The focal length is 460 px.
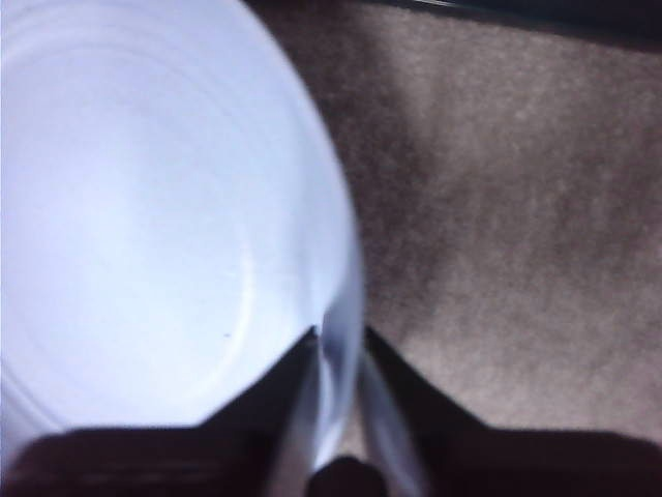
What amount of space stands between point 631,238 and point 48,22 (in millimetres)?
171

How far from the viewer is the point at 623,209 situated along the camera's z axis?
11.3cm

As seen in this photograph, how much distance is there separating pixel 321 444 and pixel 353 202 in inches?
2.64

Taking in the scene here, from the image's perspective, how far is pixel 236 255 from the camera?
0.14 m

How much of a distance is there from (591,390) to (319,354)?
74 millimetres

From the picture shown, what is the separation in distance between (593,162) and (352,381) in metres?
0.08

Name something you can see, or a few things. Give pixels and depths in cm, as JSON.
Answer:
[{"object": "blue plate", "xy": [134, 206], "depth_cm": 14.3}]

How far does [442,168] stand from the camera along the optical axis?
12.3 cm

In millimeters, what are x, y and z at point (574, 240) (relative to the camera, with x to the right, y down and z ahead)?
(59, -2, 118)

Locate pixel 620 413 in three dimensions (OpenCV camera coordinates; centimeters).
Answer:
(7.4, 4.4, 12.4)

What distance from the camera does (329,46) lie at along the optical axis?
125 mm

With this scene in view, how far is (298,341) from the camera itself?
11.6 centimetres

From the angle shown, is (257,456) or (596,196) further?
(596,196)

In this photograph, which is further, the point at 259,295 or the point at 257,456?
the point at 259,295

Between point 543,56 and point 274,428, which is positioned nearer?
point 274,428

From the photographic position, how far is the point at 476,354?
0.13 m

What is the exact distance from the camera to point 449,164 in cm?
12.3

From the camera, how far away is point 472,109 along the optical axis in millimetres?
118
